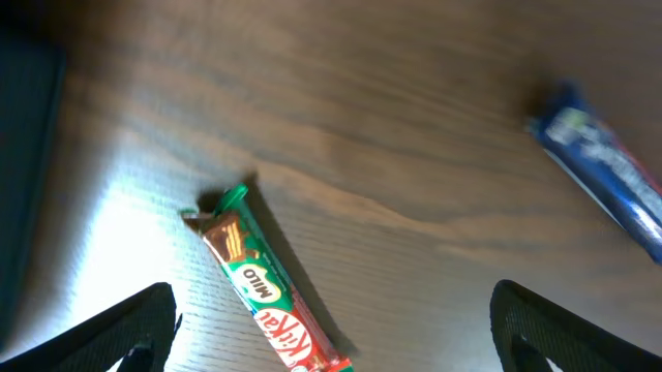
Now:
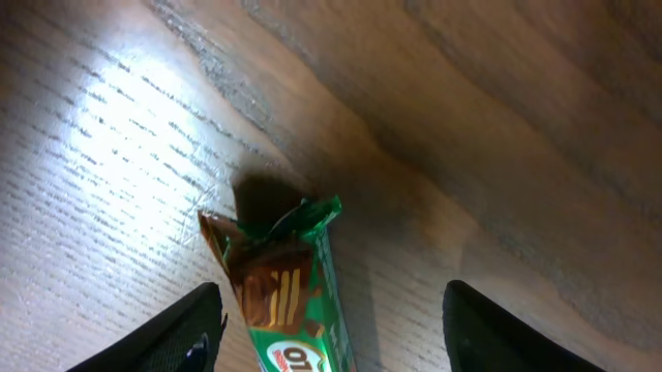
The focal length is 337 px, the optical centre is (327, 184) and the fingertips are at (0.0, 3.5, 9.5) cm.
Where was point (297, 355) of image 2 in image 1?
[250, 273]
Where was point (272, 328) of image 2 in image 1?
[232, 260]
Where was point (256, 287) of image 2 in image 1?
[217, 239]
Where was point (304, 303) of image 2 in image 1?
[242, 240]
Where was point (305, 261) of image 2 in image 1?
[237, 218]
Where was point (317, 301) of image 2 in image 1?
[249, 237]
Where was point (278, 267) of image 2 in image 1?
[224, 224]
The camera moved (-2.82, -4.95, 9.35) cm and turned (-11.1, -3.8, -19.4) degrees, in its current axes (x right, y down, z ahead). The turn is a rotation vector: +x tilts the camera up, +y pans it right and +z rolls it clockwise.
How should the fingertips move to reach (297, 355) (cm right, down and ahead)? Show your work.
In image 1: (250, 273)
Lens distortion: small
With the camera's turn undone = (250, 273) rotated by (11.1, 3.8, 19.4) degrees = (261, 181)
Shift in y = 181 - 355 = -174 px
Pixels from centre = 181 - 184 = -3 px
Depth = (focal length * move down - pixels from centre * move ahead) / shift = (337 * (-4.95) - (-3) * 9.35) / (-174) = (-1668.15 - (-28.05)) / (-174) = -1640.1 / (-174) = 9.4 cm
Right of the camera = (x - centre x) * depth / focal length = (297 - 327) * 9.4 / 337 = -0.8 cm
Down from the camera = (y - centre y) * depth / focal length = (355 - 184) * 9.4 / 337 = 4.8 cm
From the fingertips = (right, down, depth) - fingertips = (-0.8, 4.8, 9.4) - (0.0, 3.5, 9.5) = (-0.8, 1.3, -0.1) cm
Between the fingers? maybe
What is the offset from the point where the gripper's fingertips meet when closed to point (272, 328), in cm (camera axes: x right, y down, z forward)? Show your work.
In image 1: (232, 260)
Lens distortion: small
With the camera's turn undone = (232, 260) rotated by (11.1, 3.8, 19.4) degrees = (248, 163)
Shift in y = 163 - 328 = -165 px
Pixels from centre = 163 - 184 = -21 px
Depth = (focal length * move down - pixels from centre * move ahead) / shift = (337 * (-4.95) - (-21) * 9.35) / (-165) = (-1668.15 - (-196.35)) / (-165) = -1471.8 / (-165) = 8.9 cm
Right of the camera = (x - centre x) * depth / focal length = (272 - 327) * 8.9 / 337 = -1.5 cm
Down from the camera = (y - centre y) * depth / focal length = (328 - 184) * 8.9 / 337 = 3.8 cm
From the fingertips = (right, down, depth) - fingertips = (-1.5, 3.8, 8.9) - (0.0, 3.5, 9.5) = (-1.5, 0.3, -0.6) cm
Between the fingers? yes
